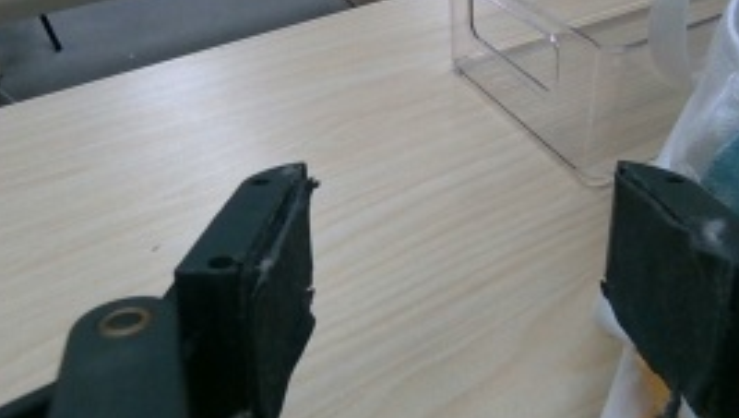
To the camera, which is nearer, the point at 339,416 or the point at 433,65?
the point at 339,416

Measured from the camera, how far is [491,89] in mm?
362

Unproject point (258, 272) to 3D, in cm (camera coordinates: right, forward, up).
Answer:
(-1.3, 7.5, -0.8)

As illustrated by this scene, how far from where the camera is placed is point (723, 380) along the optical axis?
0.072 metres

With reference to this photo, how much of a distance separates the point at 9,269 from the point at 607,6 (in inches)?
16.25

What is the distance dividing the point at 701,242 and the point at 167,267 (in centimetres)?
25.6

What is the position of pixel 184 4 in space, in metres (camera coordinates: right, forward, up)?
(-0.655, 2.137, 0.729)

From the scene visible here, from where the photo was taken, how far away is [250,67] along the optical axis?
1.404ft

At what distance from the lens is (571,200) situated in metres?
0.293

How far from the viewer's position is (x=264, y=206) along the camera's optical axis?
0.281ft

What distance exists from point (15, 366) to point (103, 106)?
203 mm

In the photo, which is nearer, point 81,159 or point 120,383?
point 120,383

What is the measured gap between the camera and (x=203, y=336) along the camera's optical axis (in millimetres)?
73

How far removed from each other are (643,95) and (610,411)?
147 millimetres

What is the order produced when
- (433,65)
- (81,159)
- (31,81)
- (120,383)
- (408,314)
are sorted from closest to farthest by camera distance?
(120,383) → (408,314) → (81,159) → (433,65) → (31,81)

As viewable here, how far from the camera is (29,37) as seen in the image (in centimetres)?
203.0

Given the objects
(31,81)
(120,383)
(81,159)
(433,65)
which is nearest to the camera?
(120,383)

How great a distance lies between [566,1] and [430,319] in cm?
28.0

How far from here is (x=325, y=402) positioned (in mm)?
229

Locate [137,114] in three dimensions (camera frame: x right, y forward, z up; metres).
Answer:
(-0.149, 0.396, 0.061)

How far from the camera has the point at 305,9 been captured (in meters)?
2.014

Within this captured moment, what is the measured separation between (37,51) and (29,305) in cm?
196.2

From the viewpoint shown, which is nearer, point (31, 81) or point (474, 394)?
point (474, 394)
